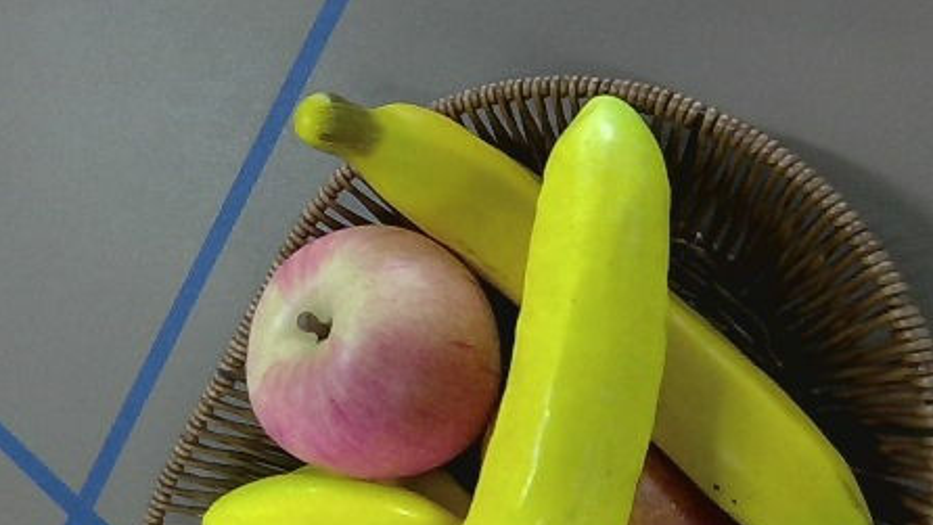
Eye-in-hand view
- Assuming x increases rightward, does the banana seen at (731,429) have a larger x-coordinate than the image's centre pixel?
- yes
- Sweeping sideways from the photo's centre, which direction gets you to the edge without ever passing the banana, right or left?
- left
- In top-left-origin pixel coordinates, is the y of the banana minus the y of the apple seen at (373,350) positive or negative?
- positive
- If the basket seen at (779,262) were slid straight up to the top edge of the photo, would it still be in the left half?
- no
